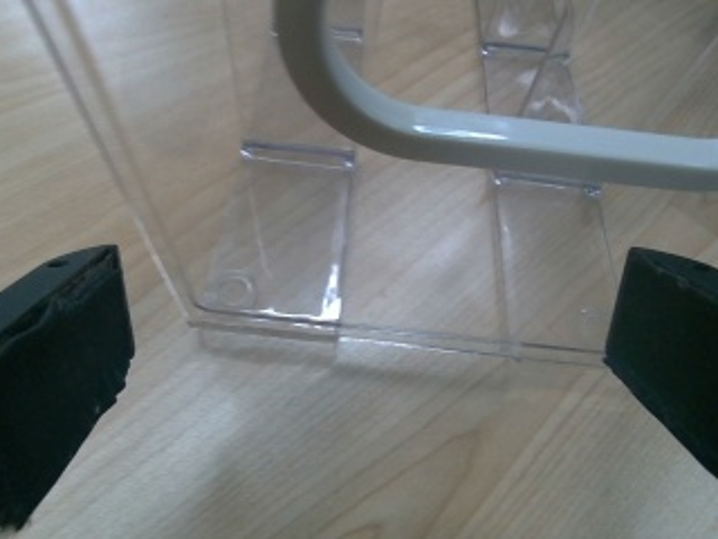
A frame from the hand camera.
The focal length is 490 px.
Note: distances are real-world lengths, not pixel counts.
- What's the distance between the point at (591, 398) and the point at (75, 398)?
- approx. 5.7 inches
- Depth to the point at (707, 497), please.
- approx. 5.6 inches
- What's the length of the vector from the point at (496, 270) to the point at (566, 32)?
- approx. 6.0 inches
